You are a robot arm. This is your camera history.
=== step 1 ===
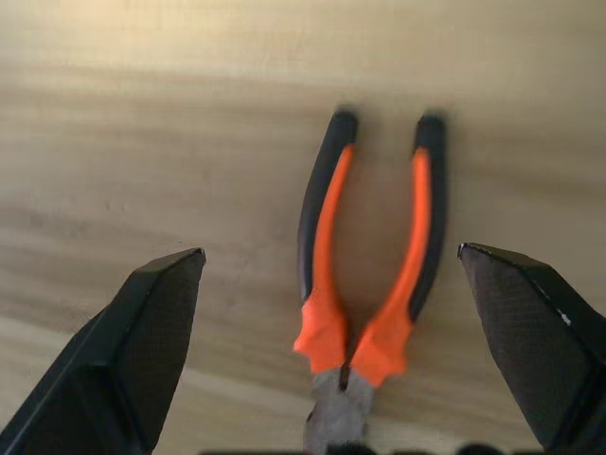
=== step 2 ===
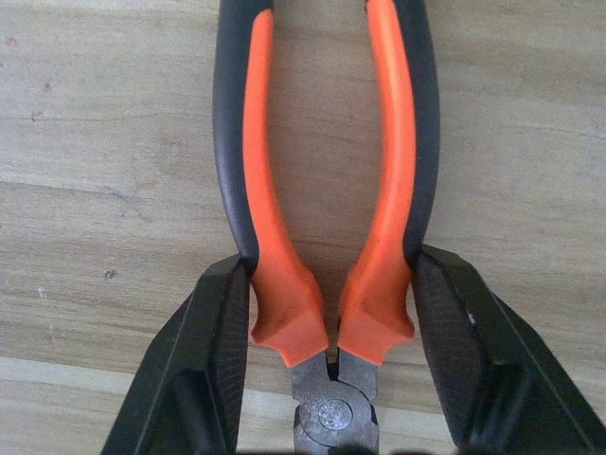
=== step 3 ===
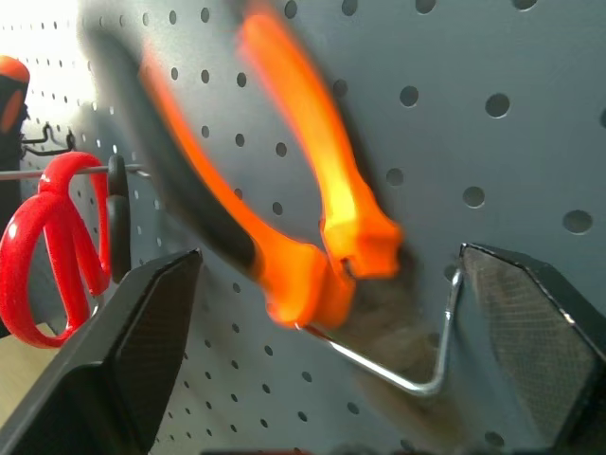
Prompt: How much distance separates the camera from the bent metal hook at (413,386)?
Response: 5.1 inches

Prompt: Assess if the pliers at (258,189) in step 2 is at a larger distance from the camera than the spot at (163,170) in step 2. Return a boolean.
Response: false

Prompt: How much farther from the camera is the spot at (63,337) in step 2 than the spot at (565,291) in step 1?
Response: 2.2 inches

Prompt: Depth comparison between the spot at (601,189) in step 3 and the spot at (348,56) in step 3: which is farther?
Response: the spot at (348,56) in step 3

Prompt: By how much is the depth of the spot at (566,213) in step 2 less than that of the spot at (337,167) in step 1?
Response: 1.7 inches

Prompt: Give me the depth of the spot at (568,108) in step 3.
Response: 3.4 inches

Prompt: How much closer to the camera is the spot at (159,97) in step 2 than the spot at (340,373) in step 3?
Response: 1.8 inches

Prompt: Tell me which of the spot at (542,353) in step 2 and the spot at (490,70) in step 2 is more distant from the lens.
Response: the spot at (490,70) in step 2

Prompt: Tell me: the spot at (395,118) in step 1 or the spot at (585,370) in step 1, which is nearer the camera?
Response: the spot at (585,370) in step 1

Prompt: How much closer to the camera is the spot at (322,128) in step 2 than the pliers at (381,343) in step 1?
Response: 1.6 inches

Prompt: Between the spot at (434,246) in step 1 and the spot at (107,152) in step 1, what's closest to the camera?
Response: the spot at (434,246) in step 1

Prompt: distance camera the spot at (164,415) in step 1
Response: 2.9 inches

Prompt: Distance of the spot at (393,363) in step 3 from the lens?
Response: 5.2 inches

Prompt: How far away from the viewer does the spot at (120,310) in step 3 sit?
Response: 2.7 inches

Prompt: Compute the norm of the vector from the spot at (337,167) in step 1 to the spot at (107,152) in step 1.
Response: 4.7 inches

